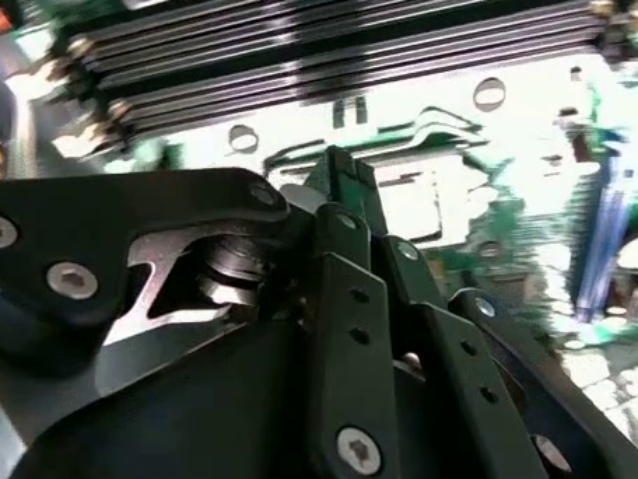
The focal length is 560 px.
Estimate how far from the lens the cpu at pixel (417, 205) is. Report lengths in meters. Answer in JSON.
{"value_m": 0.194}

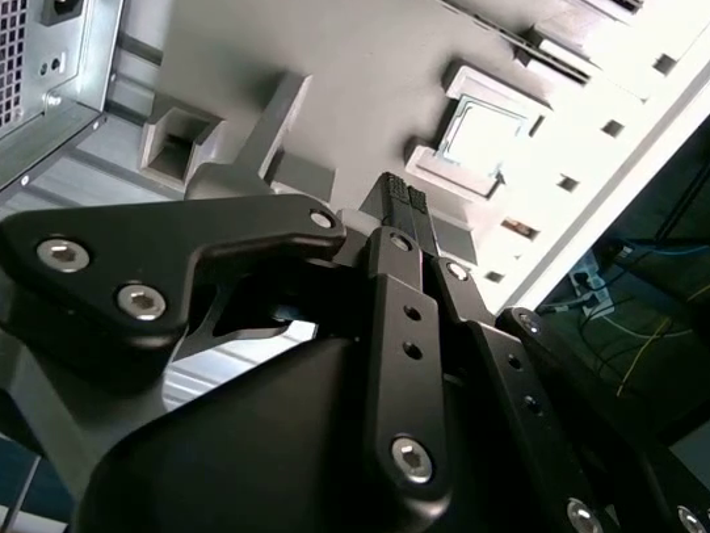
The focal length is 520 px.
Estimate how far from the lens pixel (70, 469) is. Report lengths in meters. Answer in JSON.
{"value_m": 0.067}

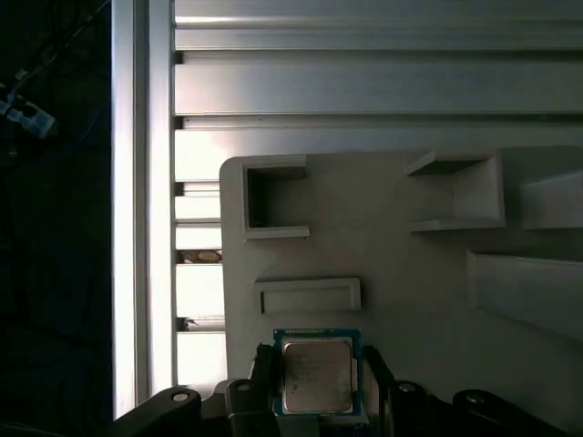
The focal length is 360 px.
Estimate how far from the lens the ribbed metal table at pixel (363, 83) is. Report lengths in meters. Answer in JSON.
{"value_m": 0.218}

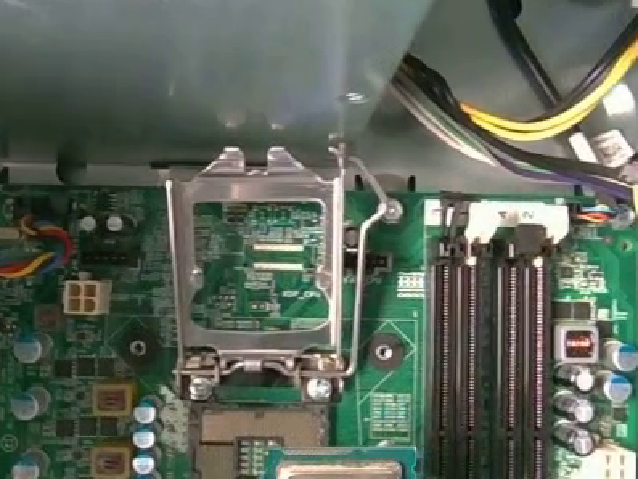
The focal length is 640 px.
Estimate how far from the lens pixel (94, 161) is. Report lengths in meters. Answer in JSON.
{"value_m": 0.199}

